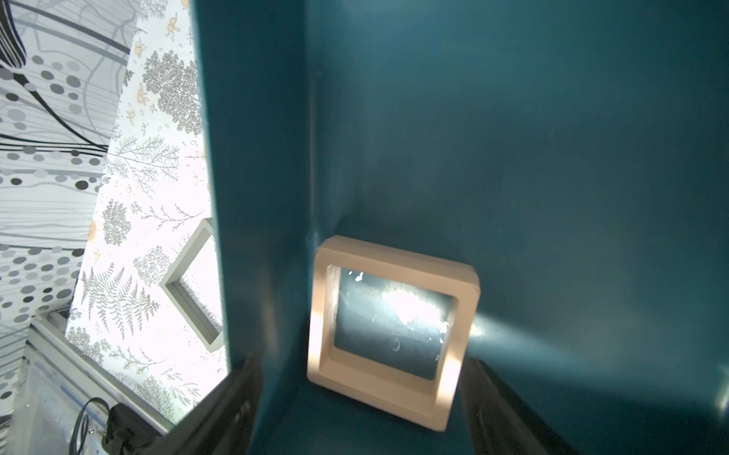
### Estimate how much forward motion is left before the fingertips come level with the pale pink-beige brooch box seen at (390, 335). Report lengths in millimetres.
30

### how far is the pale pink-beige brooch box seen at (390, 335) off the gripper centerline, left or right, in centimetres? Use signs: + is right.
1.4

